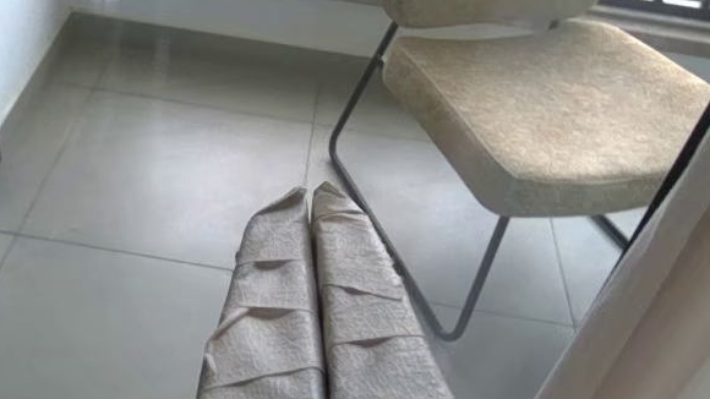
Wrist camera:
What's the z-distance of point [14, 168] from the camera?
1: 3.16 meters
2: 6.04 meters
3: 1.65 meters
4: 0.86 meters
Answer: 3
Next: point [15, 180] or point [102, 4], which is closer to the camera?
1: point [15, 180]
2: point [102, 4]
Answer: 1
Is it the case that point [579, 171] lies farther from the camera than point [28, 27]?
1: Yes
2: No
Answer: 2
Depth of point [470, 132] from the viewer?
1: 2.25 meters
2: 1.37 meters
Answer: 2
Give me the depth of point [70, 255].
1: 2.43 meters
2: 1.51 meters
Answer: 2
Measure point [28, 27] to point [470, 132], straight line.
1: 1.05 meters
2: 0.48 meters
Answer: 1
